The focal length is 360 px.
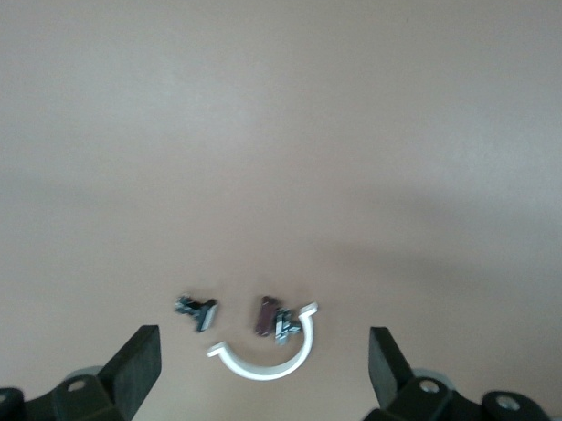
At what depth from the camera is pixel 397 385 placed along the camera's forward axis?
0.370 feet

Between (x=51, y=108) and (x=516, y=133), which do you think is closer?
(x=516, y=133)

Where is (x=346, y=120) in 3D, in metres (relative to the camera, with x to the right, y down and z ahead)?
(0.100, -0.138, 0.538)

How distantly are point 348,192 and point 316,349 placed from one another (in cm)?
27.8

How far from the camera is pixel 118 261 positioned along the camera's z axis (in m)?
0.60

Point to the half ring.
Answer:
[267, 373]

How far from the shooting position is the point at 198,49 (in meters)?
0.53

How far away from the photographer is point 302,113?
541 millimetres

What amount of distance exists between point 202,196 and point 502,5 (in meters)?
0.52

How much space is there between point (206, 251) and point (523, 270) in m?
0.52

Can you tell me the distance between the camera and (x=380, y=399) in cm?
13.2

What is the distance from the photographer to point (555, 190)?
53.6 cm

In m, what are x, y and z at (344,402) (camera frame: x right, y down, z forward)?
(0.113, 0.343, 0.624)

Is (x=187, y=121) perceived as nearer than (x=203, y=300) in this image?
Yes

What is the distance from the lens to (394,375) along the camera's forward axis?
113 millimetres

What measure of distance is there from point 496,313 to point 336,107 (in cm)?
43.0

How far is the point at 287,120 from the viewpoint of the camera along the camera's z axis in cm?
54.4
